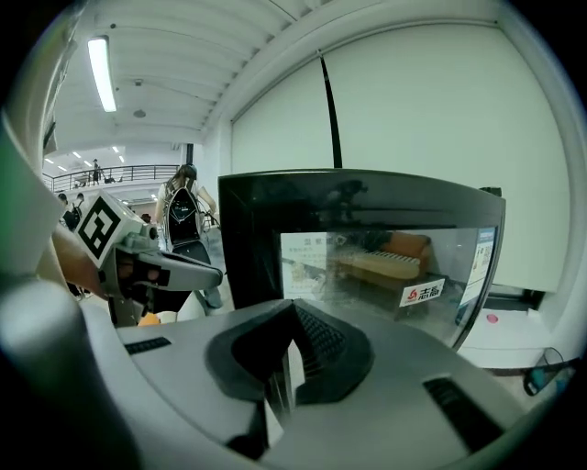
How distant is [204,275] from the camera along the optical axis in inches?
5.93

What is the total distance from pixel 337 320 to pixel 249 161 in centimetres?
190.4

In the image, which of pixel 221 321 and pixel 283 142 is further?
pixel 283 142

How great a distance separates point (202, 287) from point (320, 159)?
1112 mm

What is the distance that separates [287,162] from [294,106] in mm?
570

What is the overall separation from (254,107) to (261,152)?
2.442 ft

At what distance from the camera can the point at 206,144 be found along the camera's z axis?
2208mm

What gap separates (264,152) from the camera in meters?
1.406

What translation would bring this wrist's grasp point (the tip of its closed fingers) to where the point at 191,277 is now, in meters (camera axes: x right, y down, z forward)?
(-0.116, 0.002, 0.033)

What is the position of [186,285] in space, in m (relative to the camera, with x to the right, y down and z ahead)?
(-0.128, 0.064, 0.134)

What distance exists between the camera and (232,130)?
1843 millimetres

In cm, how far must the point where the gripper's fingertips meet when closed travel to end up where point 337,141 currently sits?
113.9

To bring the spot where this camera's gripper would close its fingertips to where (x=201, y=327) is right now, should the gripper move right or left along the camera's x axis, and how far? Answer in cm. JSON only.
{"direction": "left", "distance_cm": 4.2}

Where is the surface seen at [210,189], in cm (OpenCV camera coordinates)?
(-149.0, -75.5, 218.9)

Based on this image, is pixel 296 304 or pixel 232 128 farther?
pixel 232 128

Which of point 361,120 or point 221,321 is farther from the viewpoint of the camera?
point 361,120

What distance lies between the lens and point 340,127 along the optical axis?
0.873 m

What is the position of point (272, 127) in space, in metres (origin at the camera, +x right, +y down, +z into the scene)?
(-0.230, -1.122, 1.267)

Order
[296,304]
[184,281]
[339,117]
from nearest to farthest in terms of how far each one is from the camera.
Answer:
[296,304]
[184,281]
[339,117]

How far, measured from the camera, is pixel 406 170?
652 mm

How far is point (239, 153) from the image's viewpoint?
175.6 cm

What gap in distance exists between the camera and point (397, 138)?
64.1 centimetres

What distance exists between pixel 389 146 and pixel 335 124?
44.7 cm

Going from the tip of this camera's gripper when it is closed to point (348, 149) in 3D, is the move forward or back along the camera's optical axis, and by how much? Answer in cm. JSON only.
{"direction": "forward", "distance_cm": 77.8}

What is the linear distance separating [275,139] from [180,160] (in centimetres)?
641.6

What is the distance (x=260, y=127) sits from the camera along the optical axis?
1.387 metres

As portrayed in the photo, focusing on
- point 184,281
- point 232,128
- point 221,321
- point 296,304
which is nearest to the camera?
point 221,321
